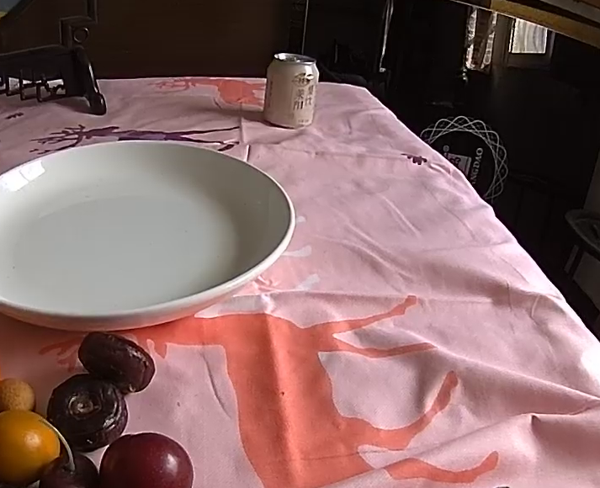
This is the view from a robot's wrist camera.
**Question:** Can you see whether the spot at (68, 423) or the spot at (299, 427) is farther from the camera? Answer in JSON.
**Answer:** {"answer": "spot at (299, 427)"}

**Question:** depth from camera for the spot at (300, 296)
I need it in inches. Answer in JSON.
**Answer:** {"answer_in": 13}

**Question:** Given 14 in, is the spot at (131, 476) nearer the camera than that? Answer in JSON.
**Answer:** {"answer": true}

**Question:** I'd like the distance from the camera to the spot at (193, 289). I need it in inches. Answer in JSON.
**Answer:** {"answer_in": 13}

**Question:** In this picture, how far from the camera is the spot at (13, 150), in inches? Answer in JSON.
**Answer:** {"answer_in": 20}

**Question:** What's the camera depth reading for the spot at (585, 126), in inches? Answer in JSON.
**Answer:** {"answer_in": 55}

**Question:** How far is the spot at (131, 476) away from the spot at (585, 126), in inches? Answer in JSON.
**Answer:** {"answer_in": 64}

